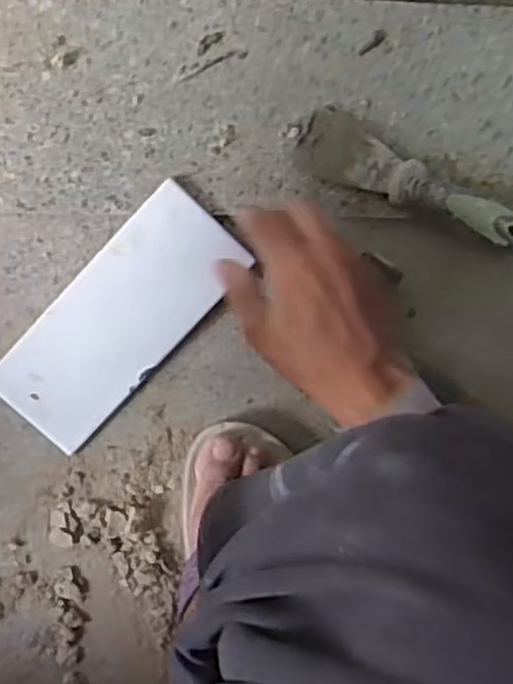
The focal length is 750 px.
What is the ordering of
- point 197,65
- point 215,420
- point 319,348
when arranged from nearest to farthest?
point 319,348, point 197,65, point 215,420

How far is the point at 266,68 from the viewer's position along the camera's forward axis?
52.1 centimetres

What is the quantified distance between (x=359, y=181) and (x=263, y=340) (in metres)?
0.149

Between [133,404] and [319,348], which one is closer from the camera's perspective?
[319,348]

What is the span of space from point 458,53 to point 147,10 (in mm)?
219

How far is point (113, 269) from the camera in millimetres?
517

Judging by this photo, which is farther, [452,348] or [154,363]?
[452,348]

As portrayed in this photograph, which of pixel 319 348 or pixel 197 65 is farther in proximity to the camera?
pixel 197 65

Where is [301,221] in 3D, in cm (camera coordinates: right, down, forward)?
(2.5, -7.5, 47.0)

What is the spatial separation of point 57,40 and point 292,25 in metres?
0.162

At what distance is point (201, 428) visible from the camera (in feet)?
1.849

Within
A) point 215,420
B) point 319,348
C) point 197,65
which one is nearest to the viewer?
point 319,348

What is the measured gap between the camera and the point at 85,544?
554mm

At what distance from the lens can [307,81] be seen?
20.82 inches

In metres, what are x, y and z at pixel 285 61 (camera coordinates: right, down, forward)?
(0.018, -0.196, 0.524)

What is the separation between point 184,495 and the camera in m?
0.563

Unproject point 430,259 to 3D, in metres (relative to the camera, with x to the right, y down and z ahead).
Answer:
(0.125, -0.063, 0.585)

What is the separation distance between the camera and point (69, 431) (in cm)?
53.6

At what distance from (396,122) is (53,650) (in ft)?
1.528

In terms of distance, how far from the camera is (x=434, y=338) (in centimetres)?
60.1

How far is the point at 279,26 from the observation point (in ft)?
1.701

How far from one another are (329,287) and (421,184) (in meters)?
0.135

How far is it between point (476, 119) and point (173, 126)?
21.6 cm
